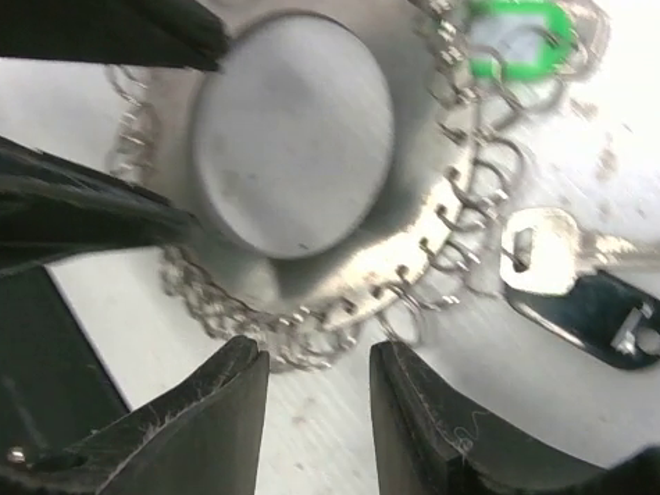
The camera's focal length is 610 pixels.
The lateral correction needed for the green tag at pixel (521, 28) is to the right.
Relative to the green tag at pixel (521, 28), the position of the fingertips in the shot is lower.
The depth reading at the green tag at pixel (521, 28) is 17.5 cm.
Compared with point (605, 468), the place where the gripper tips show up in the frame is higher.
